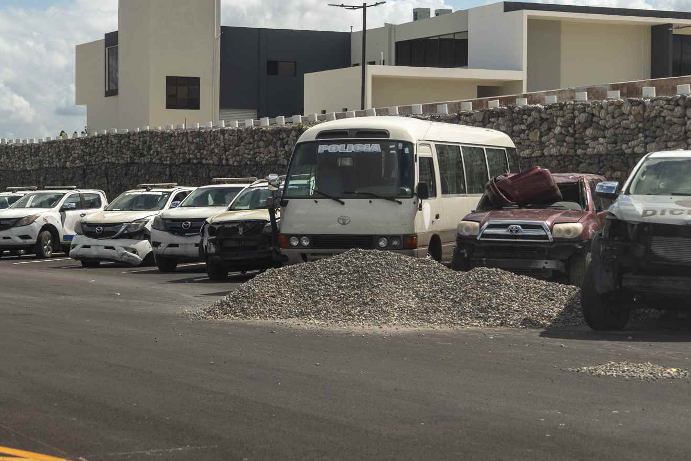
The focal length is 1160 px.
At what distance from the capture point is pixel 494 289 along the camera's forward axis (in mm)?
14680

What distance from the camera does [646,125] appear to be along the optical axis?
27485 millimetres

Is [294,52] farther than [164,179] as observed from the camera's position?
Yes

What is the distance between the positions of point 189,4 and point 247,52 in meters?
5.44

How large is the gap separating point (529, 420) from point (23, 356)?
5118 mm

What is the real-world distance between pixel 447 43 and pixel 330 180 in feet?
162

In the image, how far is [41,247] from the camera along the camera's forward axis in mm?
29145

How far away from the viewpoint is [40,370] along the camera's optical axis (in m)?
9.95

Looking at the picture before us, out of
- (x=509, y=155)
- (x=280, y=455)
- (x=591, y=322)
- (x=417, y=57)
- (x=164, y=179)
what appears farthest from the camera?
(x=417, y=57)

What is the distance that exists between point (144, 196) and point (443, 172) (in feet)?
32.4

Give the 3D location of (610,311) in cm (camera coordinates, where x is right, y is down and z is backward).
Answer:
(293, 89, -1333)

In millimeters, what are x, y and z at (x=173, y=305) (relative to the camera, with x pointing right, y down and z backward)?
(-2431, 1070, -16379)

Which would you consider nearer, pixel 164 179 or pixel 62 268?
pixel 62 268

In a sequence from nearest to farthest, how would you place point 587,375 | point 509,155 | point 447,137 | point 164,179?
point 587,375 < point 447,137 < point 509,155 < point 164,179

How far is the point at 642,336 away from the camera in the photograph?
1306cm

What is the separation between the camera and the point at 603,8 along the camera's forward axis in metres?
60.5

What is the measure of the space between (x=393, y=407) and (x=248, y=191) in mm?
15722

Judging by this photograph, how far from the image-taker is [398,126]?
60.5 feet

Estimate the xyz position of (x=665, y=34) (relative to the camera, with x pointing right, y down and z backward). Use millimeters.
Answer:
(16432, -10112, -61759)

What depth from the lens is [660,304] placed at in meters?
13.8

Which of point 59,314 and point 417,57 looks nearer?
point 59,314

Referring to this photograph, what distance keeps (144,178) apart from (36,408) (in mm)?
43238

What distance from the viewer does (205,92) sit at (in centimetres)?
6621
